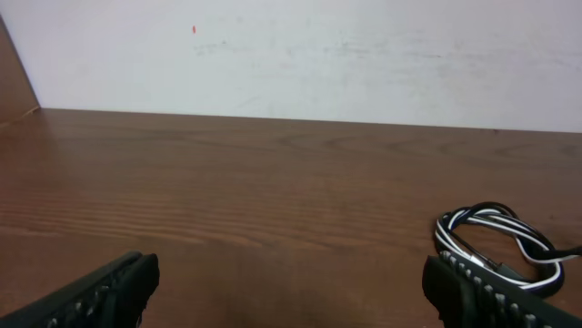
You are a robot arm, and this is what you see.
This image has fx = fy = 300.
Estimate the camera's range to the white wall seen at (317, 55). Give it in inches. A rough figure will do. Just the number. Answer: 22
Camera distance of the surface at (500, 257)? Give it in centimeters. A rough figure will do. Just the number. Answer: 32
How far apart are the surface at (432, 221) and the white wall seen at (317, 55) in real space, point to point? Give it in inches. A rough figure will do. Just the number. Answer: 14
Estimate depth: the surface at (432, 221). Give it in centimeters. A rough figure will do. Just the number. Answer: 36
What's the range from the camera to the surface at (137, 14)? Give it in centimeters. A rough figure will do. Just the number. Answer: 52
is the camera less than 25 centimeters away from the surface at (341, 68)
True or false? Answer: false
